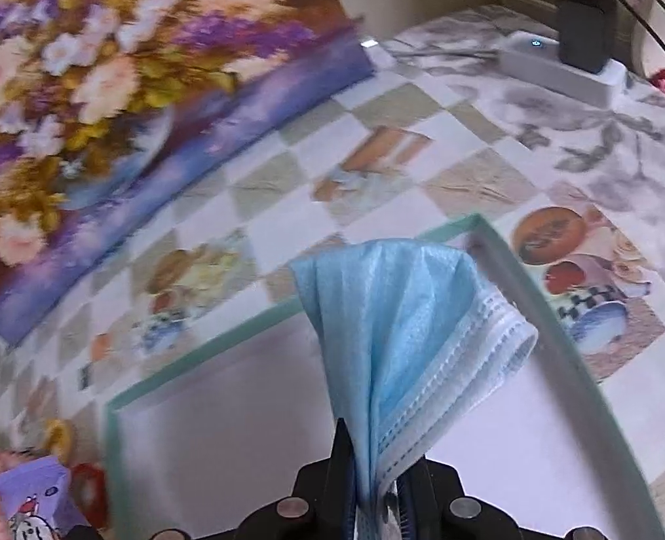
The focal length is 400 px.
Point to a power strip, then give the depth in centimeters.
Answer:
(542,68), 28.8 centimeters

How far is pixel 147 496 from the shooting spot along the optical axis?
233 mm

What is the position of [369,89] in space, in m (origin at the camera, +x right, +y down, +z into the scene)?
(0.034, -0.184, 0.377)

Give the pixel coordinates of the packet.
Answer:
(35, 511)

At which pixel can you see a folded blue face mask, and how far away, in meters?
(408, 334), 0.107 meters

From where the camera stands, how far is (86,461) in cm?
27.8

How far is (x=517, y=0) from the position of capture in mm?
410

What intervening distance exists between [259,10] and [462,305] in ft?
1.21

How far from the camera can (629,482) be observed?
0.414 feet

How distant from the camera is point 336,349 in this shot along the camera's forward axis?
0.367 ft

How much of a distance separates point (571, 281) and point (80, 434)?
41.2 cm

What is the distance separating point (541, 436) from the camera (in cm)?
16.7

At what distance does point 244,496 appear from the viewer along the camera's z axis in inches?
8.22

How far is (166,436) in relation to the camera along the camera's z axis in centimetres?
25.2

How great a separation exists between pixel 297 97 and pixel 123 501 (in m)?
0.39

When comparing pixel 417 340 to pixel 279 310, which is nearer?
pixel 417 340

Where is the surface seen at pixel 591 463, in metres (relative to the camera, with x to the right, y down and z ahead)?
(0.125, 0.091, 0.148)

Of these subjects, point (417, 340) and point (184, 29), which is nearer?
point (417, 340)

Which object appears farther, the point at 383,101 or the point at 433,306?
the point at 383,101

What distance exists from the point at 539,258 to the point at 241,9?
348 mm
